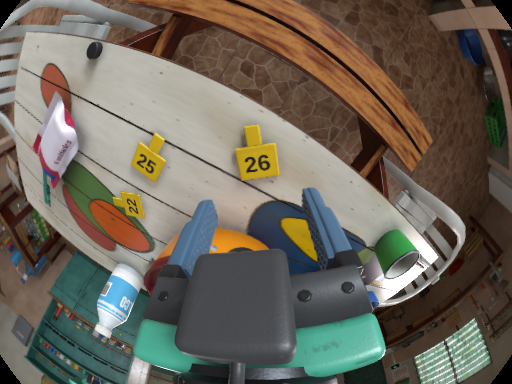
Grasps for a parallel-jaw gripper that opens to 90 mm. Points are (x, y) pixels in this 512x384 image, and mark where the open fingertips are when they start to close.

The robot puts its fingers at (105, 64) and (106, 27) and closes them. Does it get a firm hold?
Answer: No

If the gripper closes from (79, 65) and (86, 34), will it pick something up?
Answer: No

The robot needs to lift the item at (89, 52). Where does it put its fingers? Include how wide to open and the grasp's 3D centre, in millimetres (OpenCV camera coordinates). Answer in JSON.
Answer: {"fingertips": [[92, 67], [102, 33]], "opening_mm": 46, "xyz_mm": [-200, -178, 114]}

